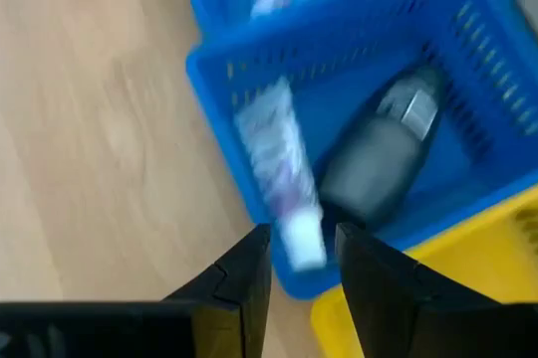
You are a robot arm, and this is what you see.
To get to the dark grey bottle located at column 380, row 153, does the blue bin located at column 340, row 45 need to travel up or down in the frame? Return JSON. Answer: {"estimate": "down"}
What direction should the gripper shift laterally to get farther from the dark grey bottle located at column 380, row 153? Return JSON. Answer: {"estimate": "left"}
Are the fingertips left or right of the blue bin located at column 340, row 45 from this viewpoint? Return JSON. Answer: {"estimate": "left"}
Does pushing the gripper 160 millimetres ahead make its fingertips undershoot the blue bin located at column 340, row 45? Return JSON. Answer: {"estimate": false}
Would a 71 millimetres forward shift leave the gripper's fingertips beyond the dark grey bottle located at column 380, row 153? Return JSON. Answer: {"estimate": true}
